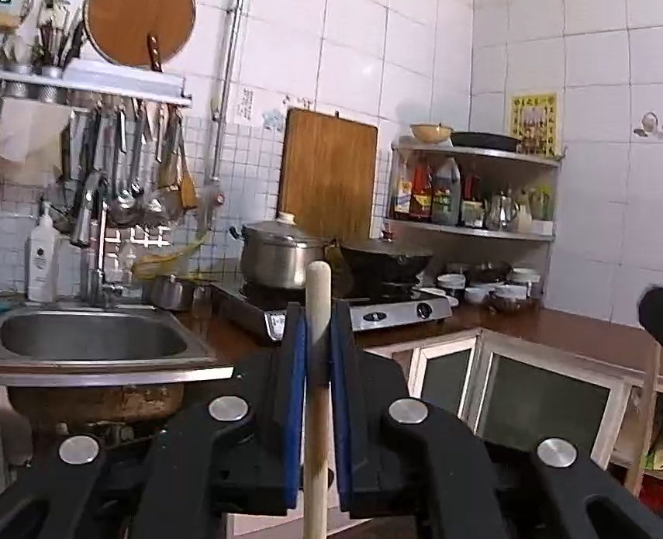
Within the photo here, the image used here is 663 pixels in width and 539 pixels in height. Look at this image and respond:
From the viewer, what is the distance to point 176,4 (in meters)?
1.30

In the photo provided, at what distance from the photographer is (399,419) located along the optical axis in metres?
0.08

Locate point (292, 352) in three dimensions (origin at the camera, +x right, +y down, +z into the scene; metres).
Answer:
(-0.008, 0.017, 0.099)

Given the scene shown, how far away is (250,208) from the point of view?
1.64 metres

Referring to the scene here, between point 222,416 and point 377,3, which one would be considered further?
point 377,3

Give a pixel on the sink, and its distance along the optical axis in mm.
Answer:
[94,336], 1050 mm

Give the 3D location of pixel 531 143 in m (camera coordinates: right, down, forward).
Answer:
(0.926, -0.556, 2.015)

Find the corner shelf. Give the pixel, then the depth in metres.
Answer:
(477, 231), 1.858 metres

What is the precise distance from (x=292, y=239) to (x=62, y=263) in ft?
2.28

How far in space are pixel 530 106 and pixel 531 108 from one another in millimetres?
15

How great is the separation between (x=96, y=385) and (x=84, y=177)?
0.65 metres

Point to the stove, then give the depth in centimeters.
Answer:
(405,312), 145.7 centimeters

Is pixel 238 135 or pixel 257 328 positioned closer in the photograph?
pixel 257 328

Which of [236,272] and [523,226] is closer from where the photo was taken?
[236,272]

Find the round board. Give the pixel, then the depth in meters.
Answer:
(140,13), 1.241 meters

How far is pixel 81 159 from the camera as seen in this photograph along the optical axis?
3.988ft

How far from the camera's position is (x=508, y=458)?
0.07 metres

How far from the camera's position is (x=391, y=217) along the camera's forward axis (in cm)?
199.2

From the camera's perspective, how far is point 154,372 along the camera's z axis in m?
0.92

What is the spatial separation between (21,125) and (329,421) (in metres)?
1.24

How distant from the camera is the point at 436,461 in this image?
6.9 centimetres
